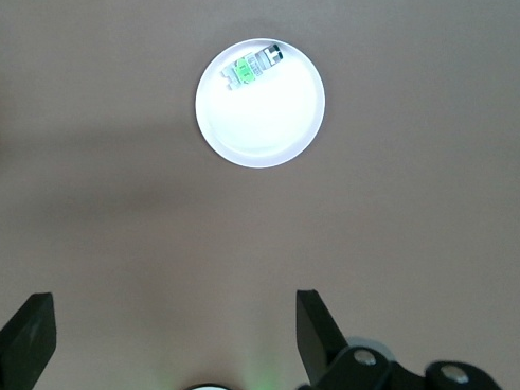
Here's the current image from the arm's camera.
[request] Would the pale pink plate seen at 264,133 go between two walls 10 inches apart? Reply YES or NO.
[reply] YES.
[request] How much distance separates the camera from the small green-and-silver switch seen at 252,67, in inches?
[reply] Approx. 22.1 inches.
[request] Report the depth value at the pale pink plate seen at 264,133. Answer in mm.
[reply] Approx. 607 millimeters.
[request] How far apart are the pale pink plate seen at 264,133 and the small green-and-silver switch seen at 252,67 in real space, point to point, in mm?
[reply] Approx. 102 millimeters.
